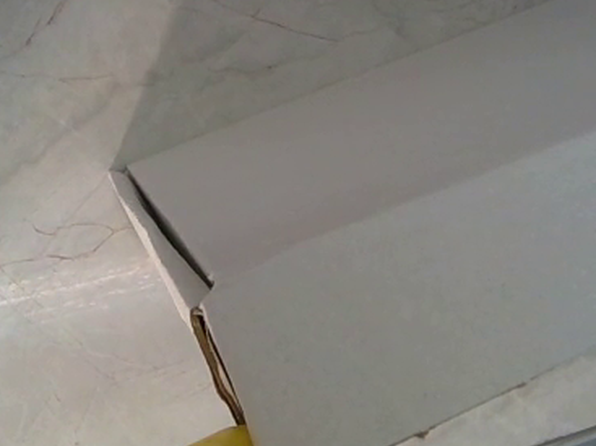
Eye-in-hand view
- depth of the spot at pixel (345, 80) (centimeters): 22
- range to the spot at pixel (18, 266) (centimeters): 20
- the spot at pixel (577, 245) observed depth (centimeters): 10
